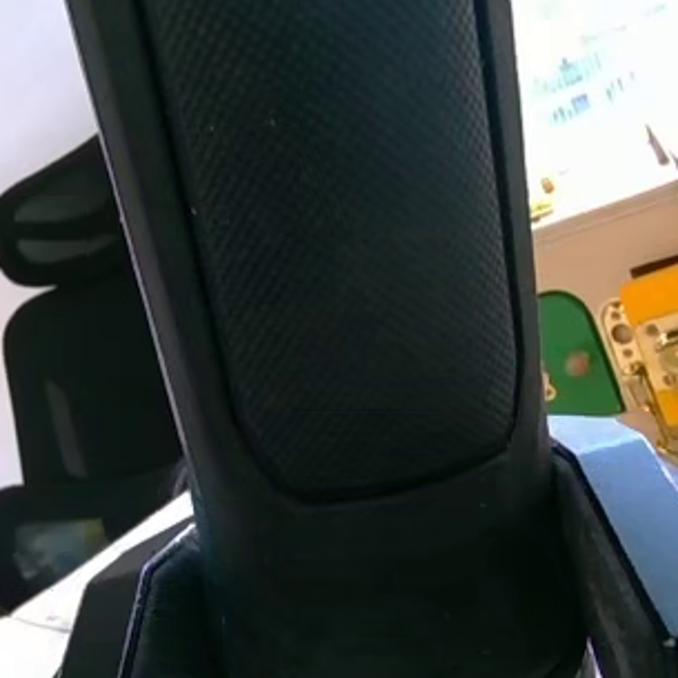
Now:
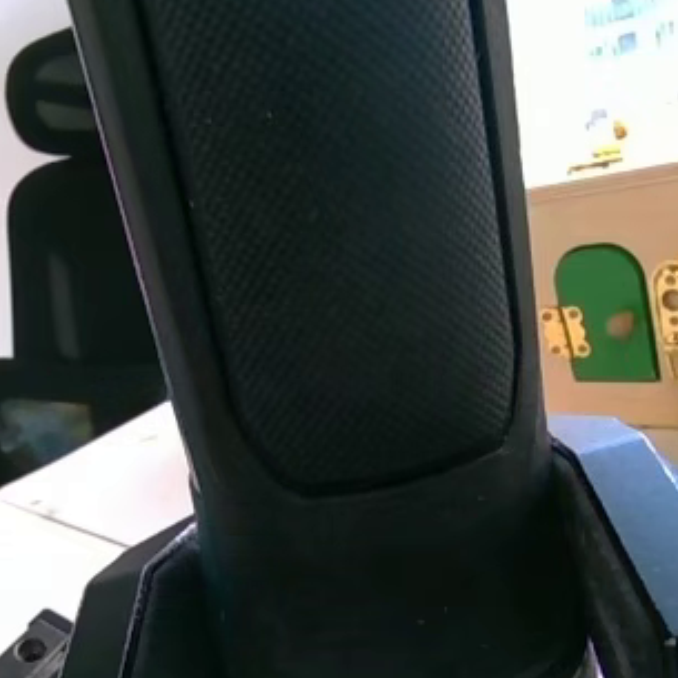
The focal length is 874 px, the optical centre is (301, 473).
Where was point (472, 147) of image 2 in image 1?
on the gripper
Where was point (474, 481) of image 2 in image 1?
on the gripper
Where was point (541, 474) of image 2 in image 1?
on the gripper
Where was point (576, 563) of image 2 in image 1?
on the gripper
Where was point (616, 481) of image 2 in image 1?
on the gripper
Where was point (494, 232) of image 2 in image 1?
on the gripper
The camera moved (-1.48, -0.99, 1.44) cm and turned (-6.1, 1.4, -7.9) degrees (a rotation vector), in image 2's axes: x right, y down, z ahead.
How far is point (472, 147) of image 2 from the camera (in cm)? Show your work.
In image 1: it moves with the camera, so can't triangulate
Depth by eye ≈ 6.2 cm
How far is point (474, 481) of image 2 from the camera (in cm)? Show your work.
In image 1: it moves with the camera, so can't triangulate
Depth by eye ≈ 7.1 cm
